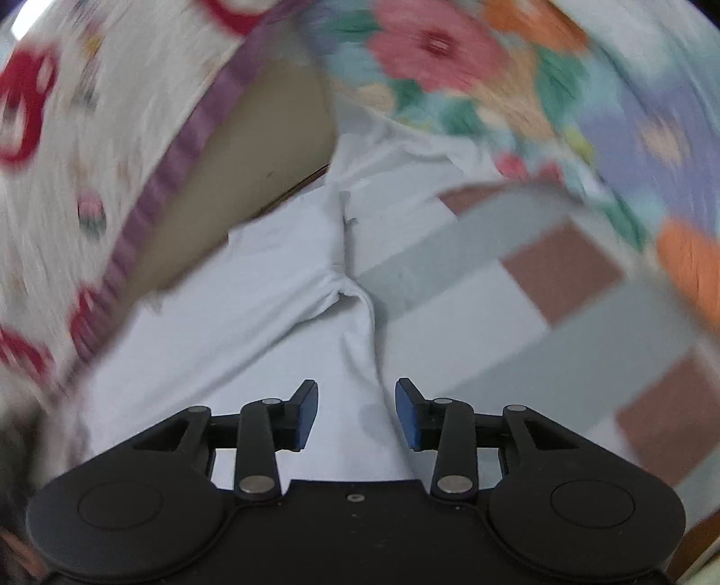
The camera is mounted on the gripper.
(1) depth from camera for the spot at column 159, row 502
Solution: 4.7 centimeters
(2) Depth of the spot at column 595, row 401 from the viewer?
Solution: 14.0 centimeters
(3) Are the camera and the spot at column 435, row 132 separated by more than 73 centimeters? Yes or no?
Solution: No
(4) Measure the spot at column 158, row 338 to the spot at column 529, row 245, straight line.
Solution: 44.5 centimeters
(5) In this photo, does the spot at column 254, row 300 lie less than 40 centimeters from the point the shot was taken from? Yes or no?
Solution: Yes
